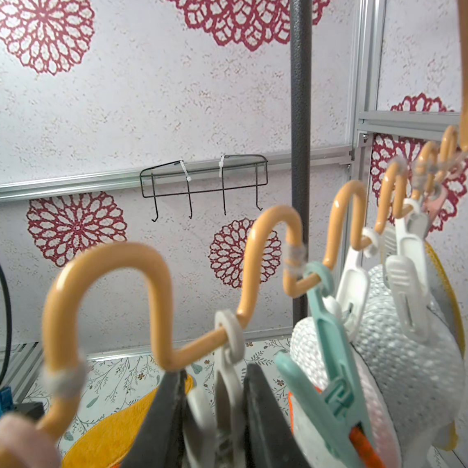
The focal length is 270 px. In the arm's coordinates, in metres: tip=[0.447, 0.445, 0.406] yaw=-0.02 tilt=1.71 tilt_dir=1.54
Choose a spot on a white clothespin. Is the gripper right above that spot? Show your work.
White clothespin: pixel (224, 384)
Going straight down, the gripper lands at: (215, 381)
Error right in the picture: about 0.003 m
Error up in the picture: about -0.012 m
Picture right, in the arm's axes = (cos(yaw), sin(yaw)) = (cos(-0.02), sin(-0.02)) = (1.000, -0.020)
Picture up, in the arm's axes = (-sin(yaw), cos(yaw)) = (0.020, 1.000)
Move = error right * picture right + error up * picture up = 0.003 * (1.000, -0.020) + (-0.012) * (0.020, 1.000) = (0.003, -0.012) m
Target = tip + move = (0.447, 0.445) + (0.003, -0.012) = (0.450, 0.433) m
Length of the move = sqrt(0.003^2 + (-0.012)^2) = 0.012 m
Lined up (within 0.02 m)? 0.012 < 0.02, so yes
